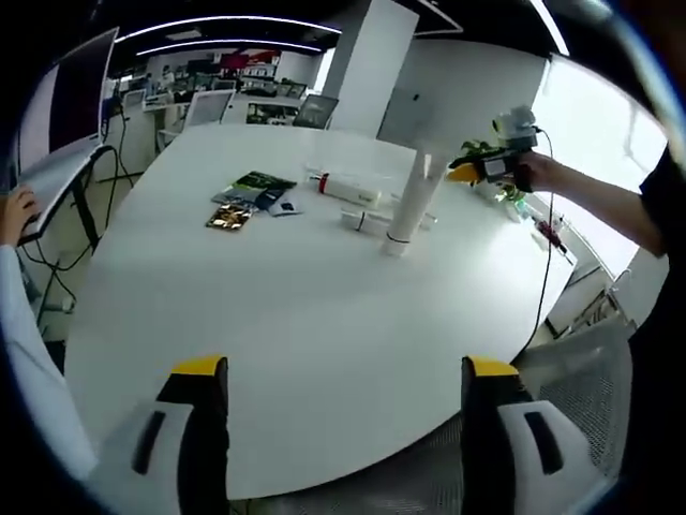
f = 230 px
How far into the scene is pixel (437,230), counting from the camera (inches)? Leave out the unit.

19.4

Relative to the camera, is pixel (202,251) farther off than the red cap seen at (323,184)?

Nope

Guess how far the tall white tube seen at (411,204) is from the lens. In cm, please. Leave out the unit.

30.9

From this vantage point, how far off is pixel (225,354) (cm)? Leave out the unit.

18.2

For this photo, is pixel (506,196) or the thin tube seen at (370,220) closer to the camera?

thin tube seen at (370,220)

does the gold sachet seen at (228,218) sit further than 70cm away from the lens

Nope

